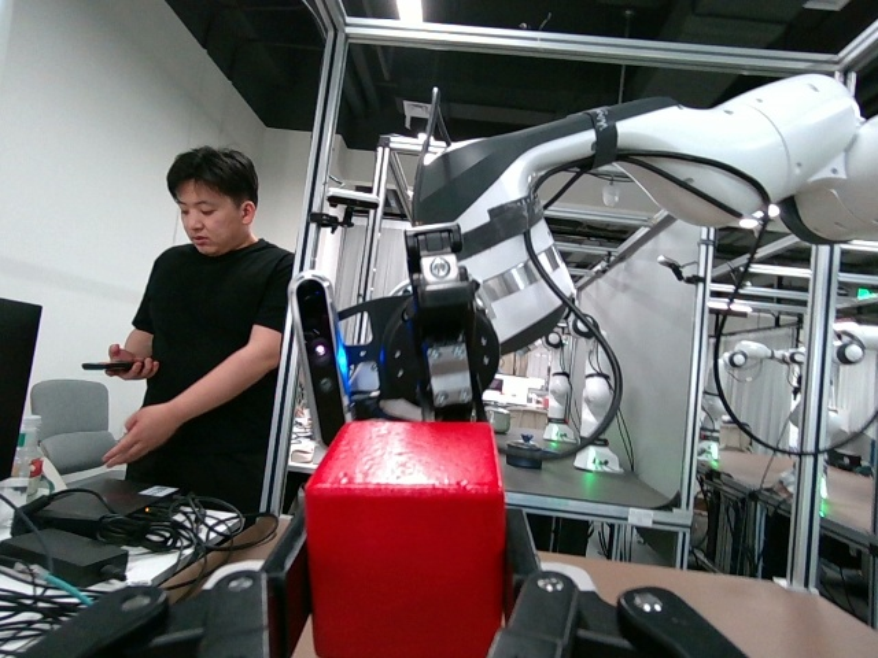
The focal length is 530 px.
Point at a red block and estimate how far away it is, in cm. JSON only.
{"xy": [404, 496], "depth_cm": 13.1}
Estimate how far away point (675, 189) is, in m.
0.519
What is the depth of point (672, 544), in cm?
184.1
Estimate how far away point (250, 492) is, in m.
1.365
